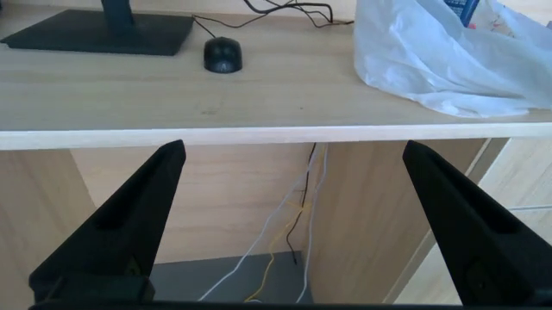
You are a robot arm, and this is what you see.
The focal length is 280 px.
[request] So how far away from us is the counter at pixel (293, 112) in this picture? In mm, please. Roughly is fine.
[reply] 291 mm
[request] The spot at pixel (292, 255) vs the spot at pixel (378, 233): is the first one nearer the camera?
[reply] No
[request] Compare the depth of the spot at pixel (148, 73) and the spot at pixel (99, 154); which is closer to the camera?
[reply] The spot at pixel (148, 73)
[request] Not the pixel distance, the real one: how far is the spot at pixel (74, 69) from the counter at pixel (293, 112)? In mm, please. Roughly is fine.
[reply] 269 mm
[request] As seen in the photo, which lies farther from the camera: the spot at pixel (484, 268) or the spot at pixel (74, 69)?
[reply] The spot at pixel (74, 69)
[request] The spot at pixel (78, 244) is less than 47 mm from camera, true?
[reply] No
